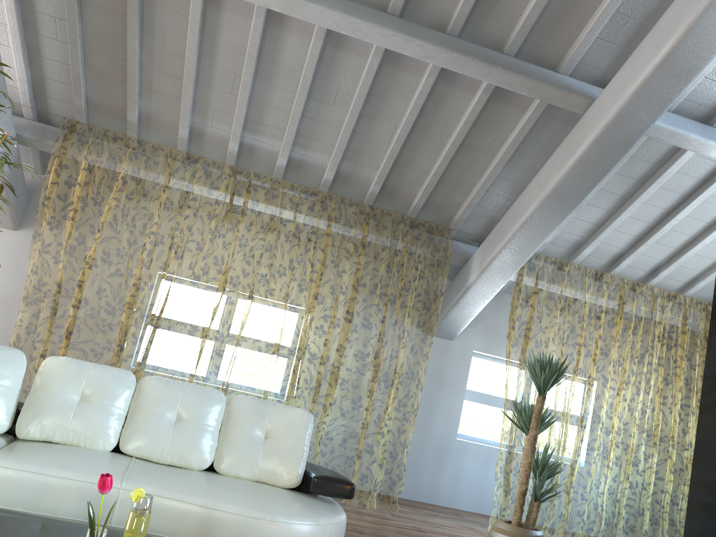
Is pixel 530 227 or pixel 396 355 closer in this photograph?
pixel 530 227

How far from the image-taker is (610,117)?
13.3 feet

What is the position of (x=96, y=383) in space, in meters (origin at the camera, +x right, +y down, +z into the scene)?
(-1.33, 0.59, 3.16)

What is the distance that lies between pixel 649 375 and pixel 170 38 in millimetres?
11149

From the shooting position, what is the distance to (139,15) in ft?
14.4

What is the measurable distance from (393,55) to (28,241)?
12.3ft

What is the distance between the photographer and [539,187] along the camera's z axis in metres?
4.76

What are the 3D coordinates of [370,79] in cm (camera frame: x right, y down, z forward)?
(10, -140, 459)

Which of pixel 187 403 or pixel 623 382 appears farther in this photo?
pixel 623 382

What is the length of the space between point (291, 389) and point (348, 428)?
392 centimetres

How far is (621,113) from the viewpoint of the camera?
399 centimetres

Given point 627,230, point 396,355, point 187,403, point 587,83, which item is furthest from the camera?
point 396,355

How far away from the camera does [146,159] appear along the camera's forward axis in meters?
11.3

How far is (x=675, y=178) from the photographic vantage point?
16.9 feet

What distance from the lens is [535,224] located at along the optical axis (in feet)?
16.1

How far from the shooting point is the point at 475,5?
4111mm

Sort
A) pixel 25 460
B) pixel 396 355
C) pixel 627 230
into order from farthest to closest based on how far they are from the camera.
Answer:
pixel 396 355 > pixel 627 230 > pixel 25 460

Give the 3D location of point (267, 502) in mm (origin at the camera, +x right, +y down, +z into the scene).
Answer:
(-416, 1076, 2852)

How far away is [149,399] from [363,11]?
9.02ft

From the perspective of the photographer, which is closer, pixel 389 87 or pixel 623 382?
pixel 389 87

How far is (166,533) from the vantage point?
2663 mm

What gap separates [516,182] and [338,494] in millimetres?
3270

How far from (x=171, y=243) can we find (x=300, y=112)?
11022 mm
